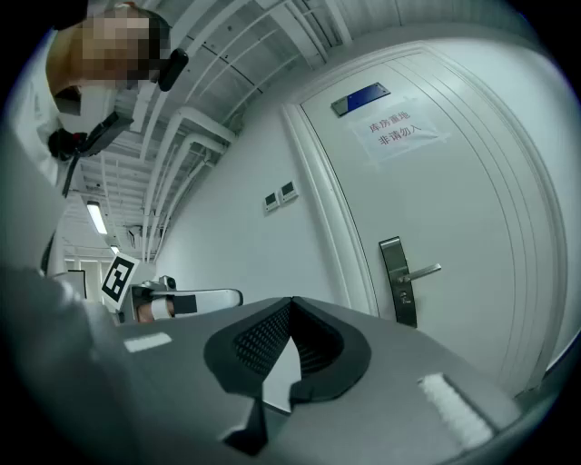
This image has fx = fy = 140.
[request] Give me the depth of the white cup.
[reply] The camera can't see the white cup from here.
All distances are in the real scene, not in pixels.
[request] Tell me the distance between the point at (389, 248) and the point at (361, 155).
[reply] 35.7 centimetres
[request] Distance between the paper notice at (396, 131) and the point at (369, 276) please
[reply] 55.1 centimetres
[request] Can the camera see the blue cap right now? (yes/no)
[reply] No
